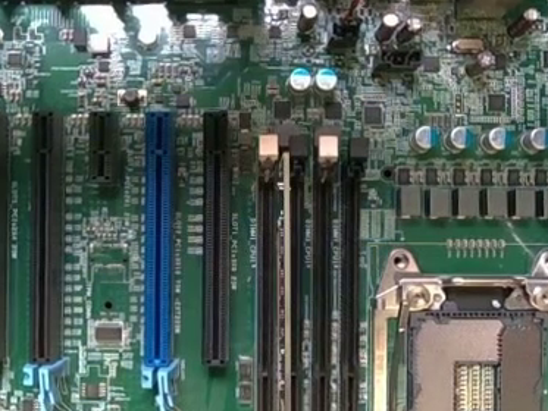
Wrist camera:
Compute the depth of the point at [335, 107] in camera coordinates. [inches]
Roughly 8.5 in from the viewpoint.

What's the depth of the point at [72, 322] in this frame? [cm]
Estimated at 20.7 cm.

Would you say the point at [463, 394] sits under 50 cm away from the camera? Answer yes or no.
yes

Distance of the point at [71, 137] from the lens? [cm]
21.1 cm or so.

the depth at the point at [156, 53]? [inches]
That's 8.5 in.

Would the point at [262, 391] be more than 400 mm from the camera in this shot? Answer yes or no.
no

